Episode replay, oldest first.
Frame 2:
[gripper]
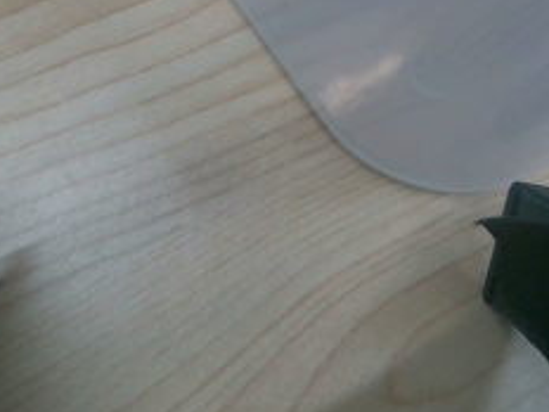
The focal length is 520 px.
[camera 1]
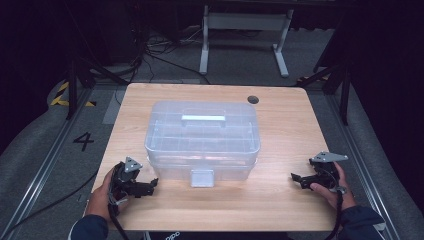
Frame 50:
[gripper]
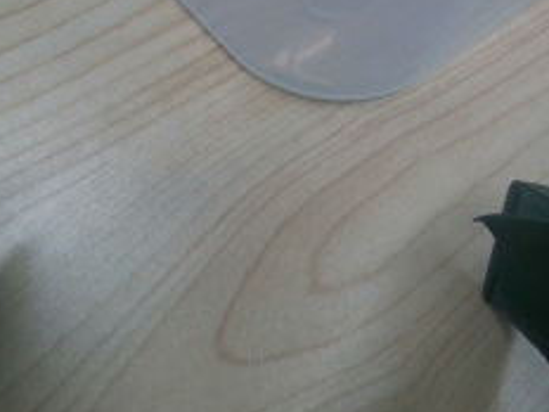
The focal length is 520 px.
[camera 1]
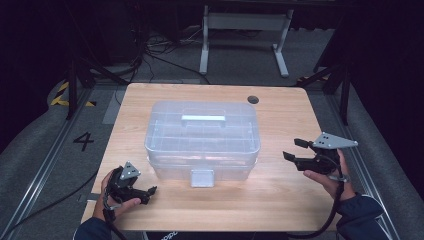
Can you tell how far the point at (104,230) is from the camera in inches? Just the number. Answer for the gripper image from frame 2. 3.8
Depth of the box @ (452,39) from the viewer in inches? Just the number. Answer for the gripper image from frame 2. 5.0
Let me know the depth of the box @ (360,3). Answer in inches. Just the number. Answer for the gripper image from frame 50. 5.0
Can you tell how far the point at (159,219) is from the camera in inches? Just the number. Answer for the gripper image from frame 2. 3.9
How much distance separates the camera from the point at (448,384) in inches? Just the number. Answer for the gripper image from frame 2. 3.8
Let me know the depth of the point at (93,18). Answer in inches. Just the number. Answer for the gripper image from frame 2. 4.6
